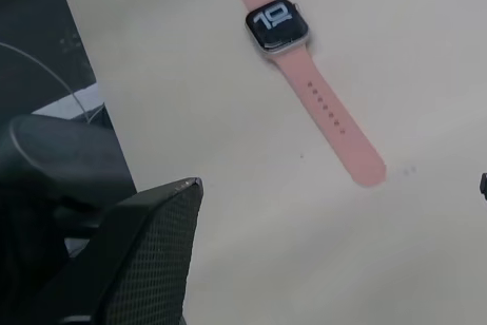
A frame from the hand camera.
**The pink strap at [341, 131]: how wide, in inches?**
0.8

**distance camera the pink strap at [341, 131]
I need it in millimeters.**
242

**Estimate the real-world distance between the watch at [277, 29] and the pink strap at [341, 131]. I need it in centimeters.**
8.0

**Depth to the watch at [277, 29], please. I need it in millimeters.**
265

